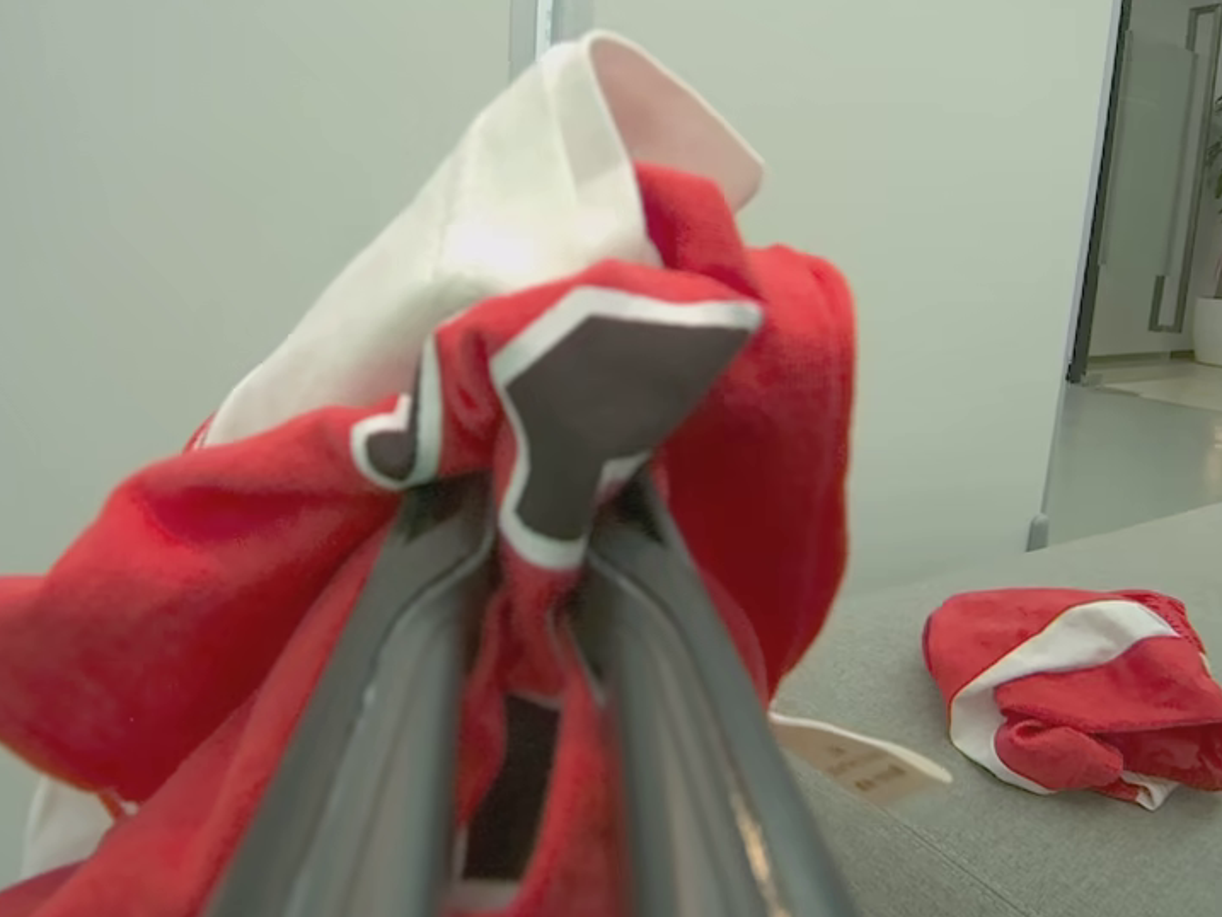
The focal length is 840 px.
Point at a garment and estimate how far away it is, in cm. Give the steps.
Pixel: (1093, 706)
Edges: (1089, 788), (1094, 592)
Span in the image = sqrt((1094 - 1089)^2 + (788 - 592)^2) = 196 px
True span ≈ 10.9 cm
Depth = focal length * true span / span in the image = 840 * 10.9 / 196 = 46.7 cm
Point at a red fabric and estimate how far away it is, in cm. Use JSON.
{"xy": [132, 663], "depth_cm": 9.8}
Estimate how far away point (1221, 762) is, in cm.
43.8
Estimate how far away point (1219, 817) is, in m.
0.436
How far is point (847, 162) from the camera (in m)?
1.013
